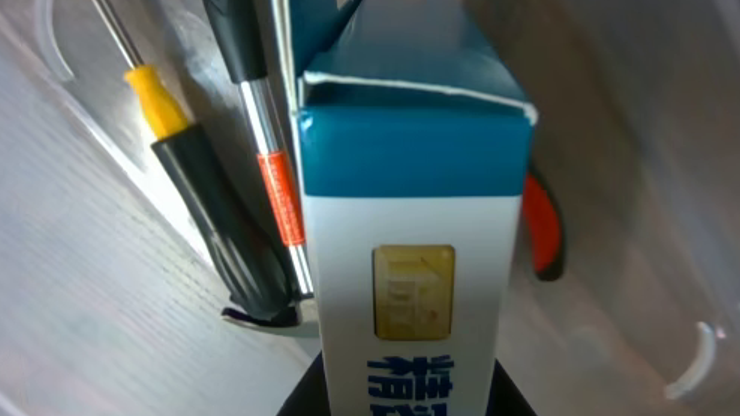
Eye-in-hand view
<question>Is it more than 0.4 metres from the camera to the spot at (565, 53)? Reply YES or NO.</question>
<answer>NO</answer>
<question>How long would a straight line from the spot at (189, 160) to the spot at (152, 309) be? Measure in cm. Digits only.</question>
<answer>8</answer>
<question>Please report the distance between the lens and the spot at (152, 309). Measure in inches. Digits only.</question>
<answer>9</answer>
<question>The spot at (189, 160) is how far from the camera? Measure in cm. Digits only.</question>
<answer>17</answer>
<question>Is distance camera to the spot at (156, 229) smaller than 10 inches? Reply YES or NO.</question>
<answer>YES</answer>
